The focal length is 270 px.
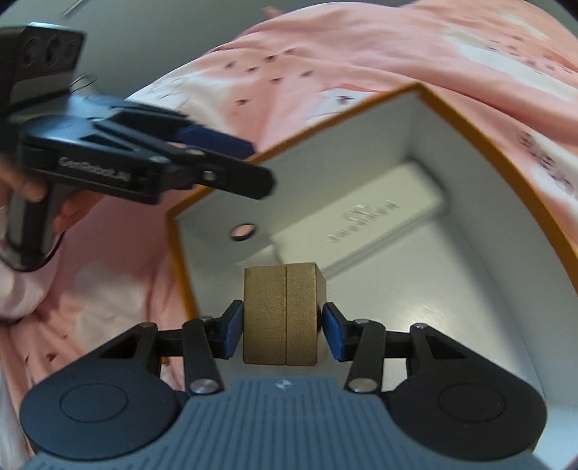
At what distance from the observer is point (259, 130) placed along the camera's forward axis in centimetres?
31.1

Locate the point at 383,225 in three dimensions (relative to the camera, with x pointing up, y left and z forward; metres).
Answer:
(0.015, -0.084, 0.221)

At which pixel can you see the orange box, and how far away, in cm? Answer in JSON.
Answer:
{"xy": [506, 173], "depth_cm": 12.7}

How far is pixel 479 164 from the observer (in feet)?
0.491

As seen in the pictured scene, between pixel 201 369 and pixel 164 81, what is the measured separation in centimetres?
39.8

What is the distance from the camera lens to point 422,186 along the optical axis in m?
0.223

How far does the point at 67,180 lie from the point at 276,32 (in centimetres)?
43.7

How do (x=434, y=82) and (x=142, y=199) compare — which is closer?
(x=142, y=199)

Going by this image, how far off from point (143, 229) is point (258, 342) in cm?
20.5

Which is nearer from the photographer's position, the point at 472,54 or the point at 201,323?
the point at 201,323

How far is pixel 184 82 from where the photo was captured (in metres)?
0.306

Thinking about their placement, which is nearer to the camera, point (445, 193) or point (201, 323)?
point (201, 323)

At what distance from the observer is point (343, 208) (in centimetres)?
24.2

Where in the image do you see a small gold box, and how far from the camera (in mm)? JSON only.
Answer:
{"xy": [282, 314], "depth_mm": 130}

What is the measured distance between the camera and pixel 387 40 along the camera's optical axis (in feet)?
0.901

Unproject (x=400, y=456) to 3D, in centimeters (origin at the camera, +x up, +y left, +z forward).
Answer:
(-3.6, -2.0, 3.2)

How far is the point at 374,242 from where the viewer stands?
22.0 cm

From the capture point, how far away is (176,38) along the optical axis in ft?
2.841

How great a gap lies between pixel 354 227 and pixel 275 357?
14.2cm
